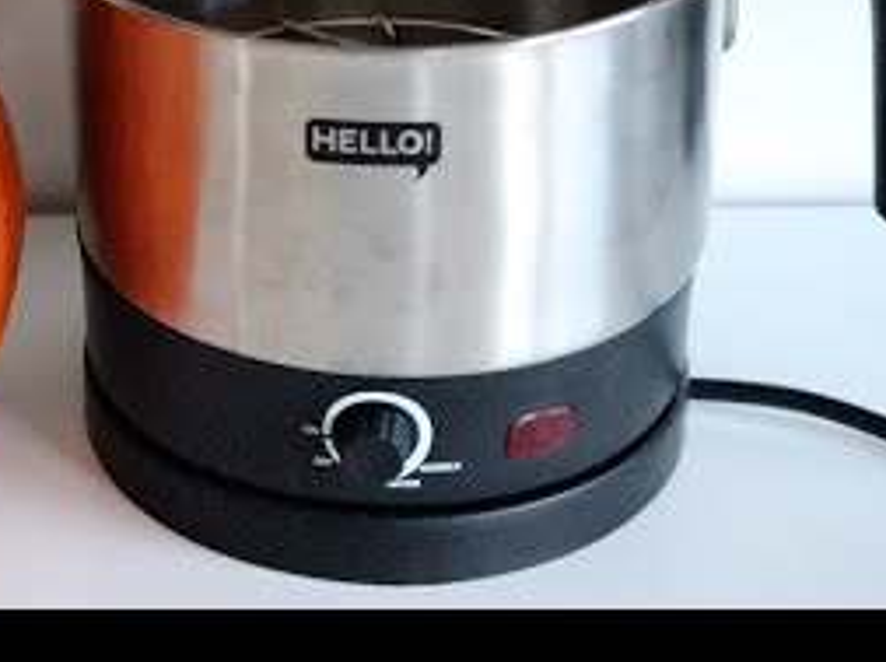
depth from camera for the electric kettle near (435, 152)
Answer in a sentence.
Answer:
Measured from the camera, the electric kettle near (435, 152) is 84.9 centimetres away.
